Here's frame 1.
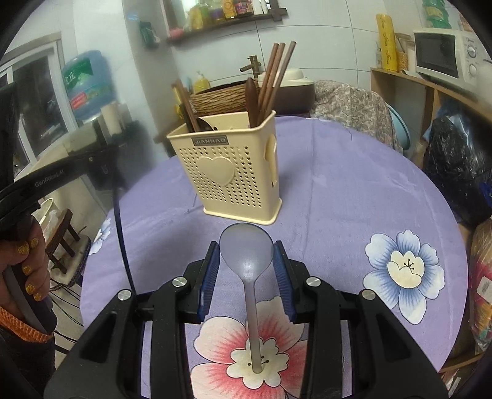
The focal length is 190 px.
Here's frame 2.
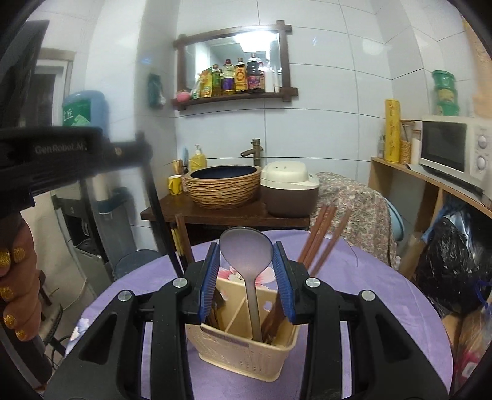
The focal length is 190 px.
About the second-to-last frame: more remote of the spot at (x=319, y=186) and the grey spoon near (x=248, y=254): The spot at (x=319, y=186)
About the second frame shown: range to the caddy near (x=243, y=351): 14.8 cm
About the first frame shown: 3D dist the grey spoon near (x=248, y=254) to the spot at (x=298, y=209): 19.2 cm
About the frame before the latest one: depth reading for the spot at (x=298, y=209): 29.6 cm
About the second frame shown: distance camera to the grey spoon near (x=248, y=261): 12.4 cm
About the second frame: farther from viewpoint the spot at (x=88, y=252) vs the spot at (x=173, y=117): The spot at (x=173, y=117)
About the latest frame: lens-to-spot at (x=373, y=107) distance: 89.5 cm
